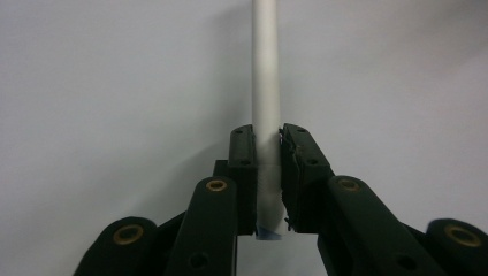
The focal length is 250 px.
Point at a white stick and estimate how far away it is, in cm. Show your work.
Pixel: (265, 75)
Edges: (252, 120), (279, 119)
Span in pixels = sqrt((279 - 252)^2 + (120 - 119)^2) = 27 px
Actual span ≈ 1.0 cm
Distance = focal length * actual span / span in pixels = 250 * 1.0 / 27 = 9.3 cm
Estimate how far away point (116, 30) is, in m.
0.163
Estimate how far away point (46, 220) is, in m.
0.117
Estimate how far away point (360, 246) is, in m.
0.051
